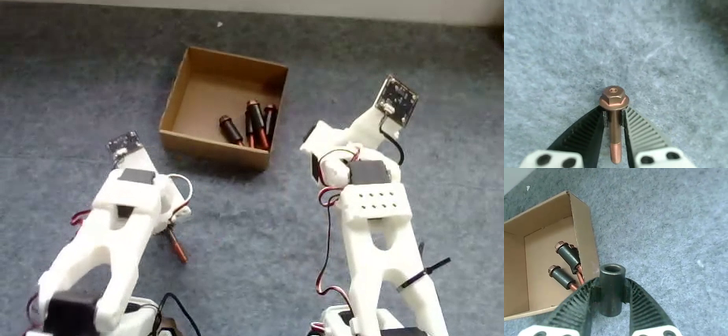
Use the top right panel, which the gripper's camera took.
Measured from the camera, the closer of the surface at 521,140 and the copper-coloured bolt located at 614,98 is the copper-coloured bolt located at 614,98.
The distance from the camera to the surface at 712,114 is 13.5 cm.
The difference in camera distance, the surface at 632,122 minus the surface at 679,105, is -2.8 cm.
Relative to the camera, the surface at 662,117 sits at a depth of 13.6 cm.
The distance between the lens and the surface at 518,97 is 12.7 cm.
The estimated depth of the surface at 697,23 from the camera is 10.6 cm.
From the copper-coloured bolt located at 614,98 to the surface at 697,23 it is 7.5 cm.
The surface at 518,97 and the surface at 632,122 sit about 9.3 cm from each other.
